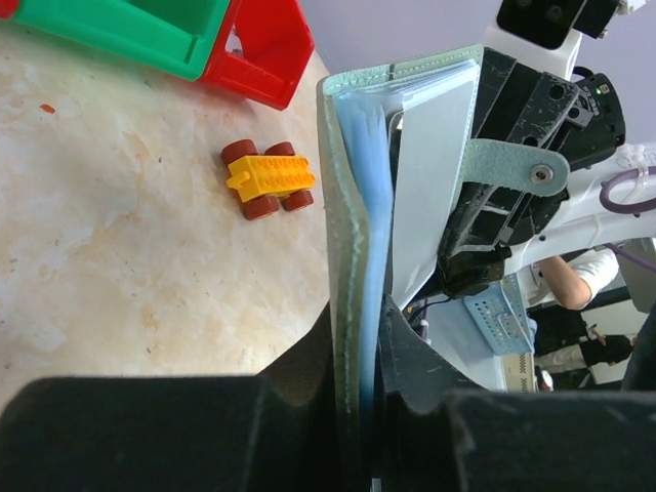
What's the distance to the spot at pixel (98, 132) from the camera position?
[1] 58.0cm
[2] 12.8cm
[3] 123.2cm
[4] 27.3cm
4
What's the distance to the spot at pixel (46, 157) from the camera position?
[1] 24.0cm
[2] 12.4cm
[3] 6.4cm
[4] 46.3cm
1
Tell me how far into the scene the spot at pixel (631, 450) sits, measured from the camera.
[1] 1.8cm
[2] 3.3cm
2
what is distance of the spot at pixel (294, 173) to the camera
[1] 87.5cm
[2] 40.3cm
2
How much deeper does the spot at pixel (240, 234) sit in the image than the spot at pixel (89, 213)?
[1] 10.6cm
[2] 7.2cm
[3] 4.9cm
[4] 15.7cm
1
